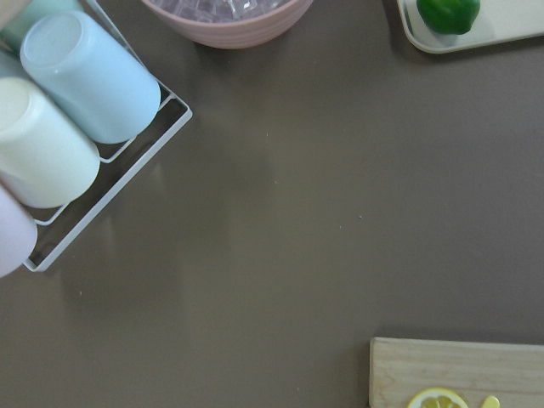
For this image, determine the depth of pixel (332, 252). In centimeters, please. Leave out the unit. 38.6
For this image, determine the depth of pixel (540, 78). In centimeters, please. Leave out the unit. 40.8
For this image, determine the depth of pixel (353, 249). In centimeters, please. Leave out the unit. 38.6
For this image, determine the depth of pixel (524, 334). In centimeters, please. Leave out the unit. 36.3
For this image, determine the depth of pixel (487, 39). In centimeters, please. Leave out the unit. 41.2
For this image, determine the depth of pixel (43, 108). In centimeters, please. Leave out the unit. 25.2
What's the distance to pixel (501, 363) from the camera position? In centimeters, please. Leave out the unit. 33.6
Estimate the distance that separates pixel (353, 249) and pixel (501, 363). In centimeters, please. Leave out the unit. 15.7
